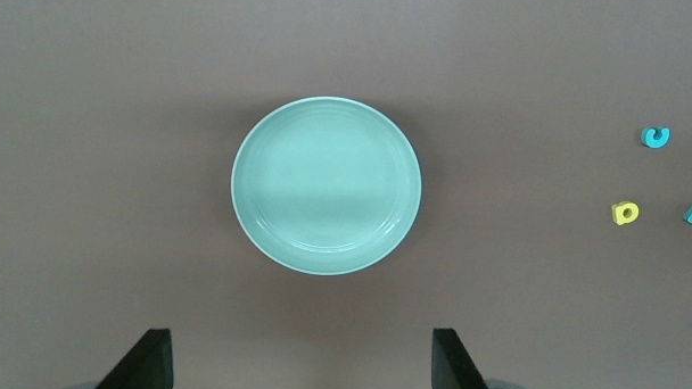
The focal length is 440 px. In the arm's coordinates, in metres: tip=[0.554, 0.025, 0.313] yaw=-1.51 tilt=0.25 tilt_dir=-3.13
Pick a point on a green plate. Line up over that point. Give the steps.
Green plate: at (326, 176)
Spot straight below the gripper: (324, 130)
Error right in the image ≈ 0.001 m
Error up in the image ≈ -0.051 m
Image right, in the arm's axes = (cos(yaw), sin(yaw)) = (cos(-1.51), sin(-1.51)) = (0.061, -0.998)
Image up, in the arm's axes = (-sin(yaw), cos(yaw)) = (0.998, 0.061)
Move = error right × image right + error up × image up = 0.001 × (0.061, -0.998) + (-0.051) × (0.998, 0.061) = (-0.051, -0.004) m
New position = tip + move = (0.554, 0.025) + (-0.051, -0.004) = (0.503, 0.021) m
Distance to move = √((-0.051)² + (-0.004)²) = 0.051 m
Lined up before the move (within 0.02 m)? 0.051 ≥ 0.02, so no
